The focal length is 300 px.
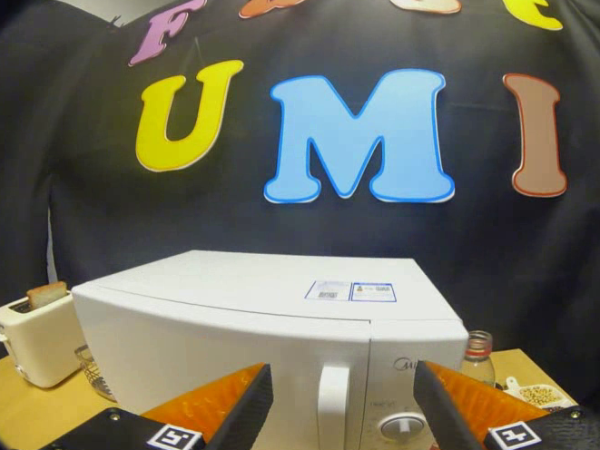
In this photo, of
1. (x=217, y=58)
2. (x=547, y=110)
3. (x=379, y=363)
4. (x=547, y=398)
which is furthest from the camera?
(x=217, y=58)

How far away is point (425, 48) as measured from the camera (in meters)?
0.484

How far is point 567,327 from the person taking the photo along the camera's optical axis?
1.316ft

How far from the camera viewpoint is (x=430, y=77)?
477 millimetres

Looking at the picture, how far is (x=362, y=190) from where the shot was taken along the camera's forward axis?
519 millimetres

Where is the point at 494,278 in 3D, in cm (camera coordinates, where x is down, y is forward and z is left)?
(10.8, 45.7, -35.6)

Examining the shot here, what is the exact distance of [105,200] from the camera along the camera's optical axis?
68.9 centimetres

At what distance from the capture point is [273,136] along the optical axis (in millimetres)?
575

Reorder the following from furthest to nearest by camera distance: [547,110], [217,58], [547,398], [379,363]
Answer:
[217,58] → [547,110] → [547,398] → [379,363]

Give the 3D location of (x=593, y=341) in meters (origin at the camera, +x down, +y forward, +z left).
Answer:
(0.287, 0.364, -0.645)

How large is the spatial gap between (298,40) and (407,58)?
255mm

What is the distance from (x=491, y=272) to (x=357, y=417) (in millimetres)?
423

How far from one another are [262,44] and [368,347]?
0.744 m

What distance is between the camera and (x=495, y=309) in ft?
1.496

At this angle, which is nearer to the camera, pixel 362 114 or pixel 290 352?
pixel 290 352

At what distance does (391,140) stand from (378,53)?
0.244 metres

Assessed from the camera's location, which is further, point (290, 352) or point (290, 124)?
point (290, 124)

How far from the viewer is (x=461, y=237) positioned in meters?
0.472

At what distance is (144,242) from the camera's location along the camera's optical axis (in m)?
0.659

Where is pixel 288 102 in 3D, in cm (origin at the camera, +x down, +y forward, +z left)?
(-28.9, 56.4, 3.3)

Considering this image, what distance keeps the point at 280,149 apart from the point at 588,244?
674 millimetres

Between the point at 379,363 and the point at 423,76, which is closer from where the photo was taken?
the point at 379,363

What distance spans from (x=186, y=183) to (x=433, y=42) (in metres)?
0.643
